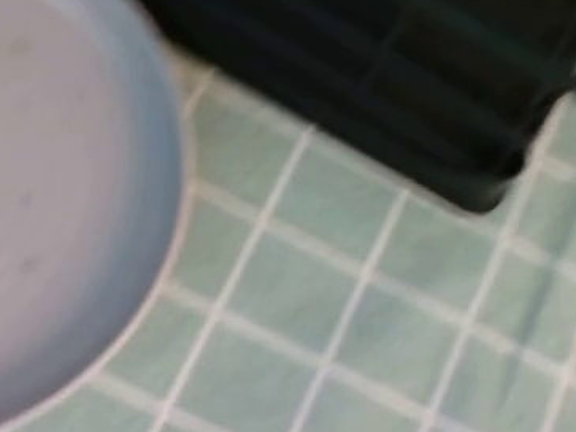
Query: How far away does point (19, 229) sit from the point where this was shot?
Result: ~37.2 centimetres
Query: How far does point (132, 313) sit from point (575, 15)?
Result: ~23.9 centimetres
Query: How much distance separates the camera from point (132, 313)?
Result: ~35.8 centimetres
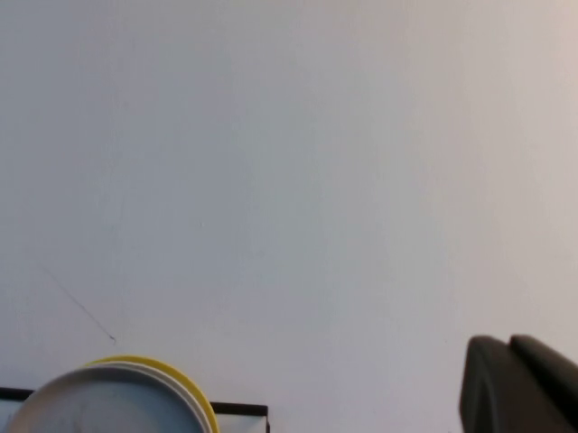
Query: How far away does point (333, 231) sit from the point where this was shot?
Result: ~44.4 centimetres
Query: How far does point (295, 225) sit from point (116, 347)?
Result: ~17.0 centimetres
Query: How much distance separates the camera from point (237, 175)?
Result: ~44.9 centimetres
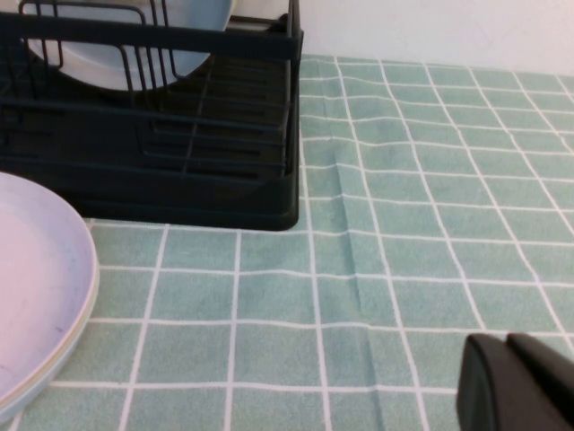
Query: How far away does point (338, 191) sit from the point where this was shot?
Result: ~42.1 centimetres
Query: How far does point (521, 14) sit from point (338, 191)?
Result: ~34.2 centimetres
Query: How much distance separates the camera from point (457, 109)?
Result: ~54.7 centimetres
